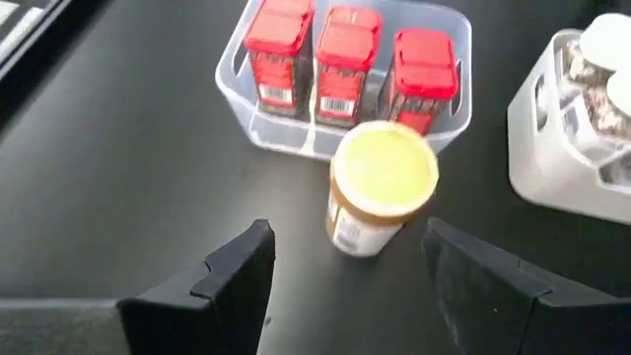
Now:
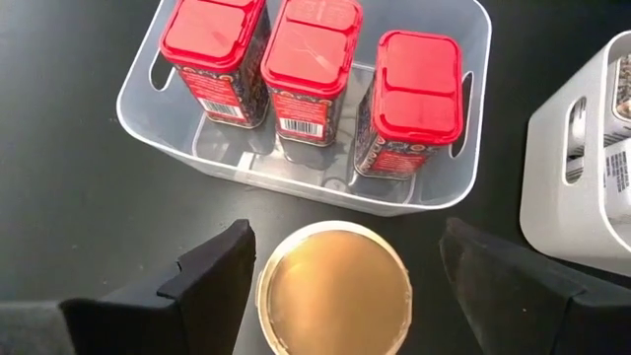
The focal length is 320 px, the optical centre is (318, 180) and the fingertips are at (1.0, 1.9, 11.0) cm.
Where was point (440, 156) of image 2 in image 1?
[443, 115]
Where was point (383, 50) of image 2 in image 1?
[398, 42]
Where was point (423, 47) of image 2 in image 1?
[426, 37]
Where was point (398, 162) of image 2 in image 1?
[414, 122]
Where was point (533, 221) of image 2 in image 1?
[519, 170]
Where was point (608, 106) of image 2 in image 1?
[559, 78]
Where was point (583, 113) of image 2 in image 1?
[543, 88]
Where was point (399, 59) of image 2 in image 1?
[410, 44]
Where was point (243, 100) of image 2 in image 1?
[295, 83]
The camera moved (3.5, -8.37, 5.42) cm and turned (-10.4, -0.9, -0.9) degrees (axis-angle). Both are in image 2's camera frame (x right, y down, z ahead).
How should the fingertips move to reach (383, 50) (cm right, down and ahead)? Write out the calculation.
In image 1: (398, 42)
Lens distortion: small
Without the rotation = (398, 42) rotated by (10.4, 0.9, 0.9) degrees = (415, -33)
Disparity in y = -33 - 50 = -83 px
Pixels from centre = -33 - 180 = -213 px
Depth = (focal length * move down - pixels from centre * move ahead) / disparity = (320 * (-8.37) - (-213) * 5.42) / (-83) = (-2678.4 - (-1154.46)) / (-83) = -1523.94 / (-83) = 18.4 cm
Right of the camera = (x - centre x) * depth / focal length = (383 - 318) * 18.4 / 320 = 3.7 cm
Down from the camera = (y - centre y) * depth / focal length = (50 - 180) * 18.4 / 320 = -7.5 cm
Offset = (right, down, depth) - fingertips = (3.7, -7.5, 18.4) - (1.0, 1.9, 11.0) = (2.7, -9.4, 7.4) cm
Between the fingers? no
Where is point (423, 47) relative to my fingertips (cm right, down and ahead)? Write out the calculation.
In image 1: (426, 37)
Lens distortion: small
Without the rotation = (426, 37) rotated by (10.4, 0.9, 0.9) degrees = (447, -39)
Disparity in y = -39 - 47 = -86 px
Pixels from centre = -39 - 180 = -219 px
Depth = (focal length * move down - pixels from centre * move ahead) / disparity = (320 * (-8.37) - (-219) * 5.42) / (-86) = (-2678.4 - (-1186.98)) / (-86) = -1491.42 / (-86) = 17.3 cm
Right of the camera = (x - centre x) * depth / focal length = (423 - 318) * 17.3 / 320 = 5.7 cm
Down from the camera = (y - centre y) * depth / focal length = (47 - 180) * 17.3 / 320 = -7.2 cm
Offset = (right, down, depth) - fingertips = (5.7, -7.2, 17.3) - (1.0, 1.9, 11.0) = (4.7, -9.1, 6.3) cm
Between the fingers? no
